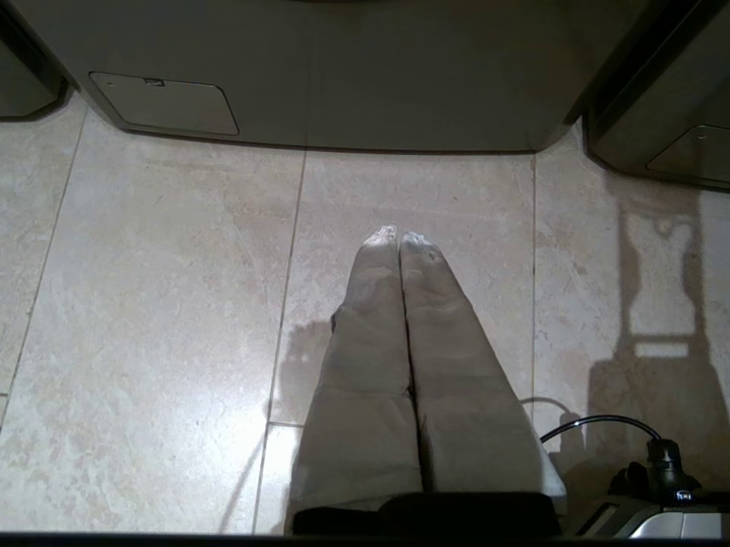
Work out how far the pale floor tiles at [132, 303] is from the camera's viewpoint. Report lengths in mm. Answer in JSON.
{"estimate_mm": 662}
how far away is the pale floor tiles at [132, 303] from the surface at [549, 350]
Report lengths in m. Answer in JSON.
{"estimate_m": 0.555}
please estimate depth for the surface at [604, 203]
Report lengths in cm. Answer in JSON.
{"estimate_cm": 71.8}
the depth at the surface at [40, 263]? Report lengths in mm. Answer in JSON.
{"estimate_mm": 671}
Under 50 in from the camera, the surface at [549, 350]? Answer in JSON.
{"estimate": true}
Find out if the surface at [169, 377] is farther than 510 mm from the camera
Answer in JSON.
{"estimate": true}
